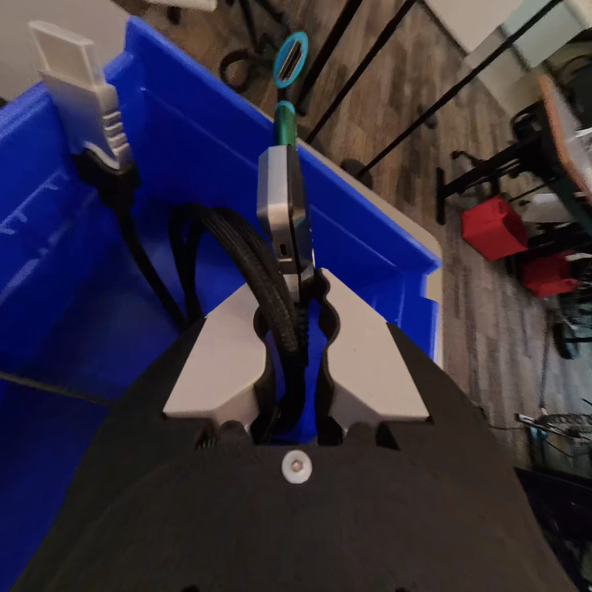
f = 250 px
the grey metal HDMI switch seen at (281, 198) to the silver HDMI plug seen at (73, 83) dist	2.9 inches.
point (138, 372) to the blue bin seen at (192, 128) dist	6.0 inches.
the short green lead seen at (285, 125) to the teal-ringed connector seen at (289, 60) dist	1.1 inches.
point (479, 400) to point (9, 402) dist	82.3 inches.
